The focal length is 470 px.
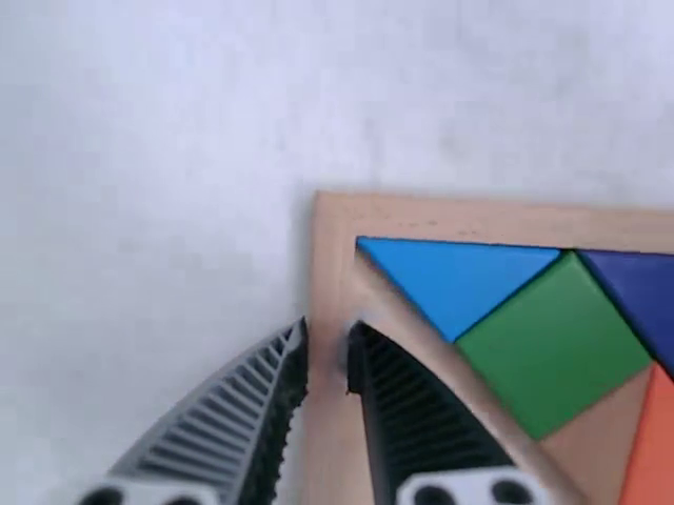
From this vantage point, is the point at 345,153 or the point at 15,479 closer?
the point at 345,153

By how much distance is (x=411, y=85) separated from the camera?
10.8 centimetres

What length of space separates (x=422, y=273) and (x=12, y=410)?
115mm

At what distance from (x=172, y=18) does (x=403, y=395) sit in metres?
0.095

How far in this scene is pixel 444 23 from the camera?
10.5cm

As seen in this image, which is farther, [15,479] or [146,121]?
[15,479]

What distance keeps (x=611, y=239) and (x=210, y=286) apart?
95 mm

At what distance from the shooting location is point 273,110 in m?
0.110

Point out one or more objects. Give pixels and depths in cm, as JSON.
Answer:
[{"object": "square wooden tray", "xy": [334, 226], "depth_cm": 11.1}]

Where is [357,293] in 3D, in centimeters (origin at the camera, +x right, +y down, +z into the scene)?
(0.5, 0.9, 11.7)

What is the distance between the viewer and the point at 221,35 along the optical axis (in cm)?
10.6

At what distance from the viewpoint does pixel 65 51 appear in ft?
0.350

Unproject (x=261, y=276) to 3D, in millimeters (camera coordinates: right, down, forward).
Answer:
(-19, 5, 119)

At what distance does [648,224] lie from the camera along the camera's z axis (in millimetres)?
107

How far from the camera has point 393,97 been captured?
0.109 m

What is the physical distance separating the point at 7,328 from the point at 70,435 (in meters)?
0.033

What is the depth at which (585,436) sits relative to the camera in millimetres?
119
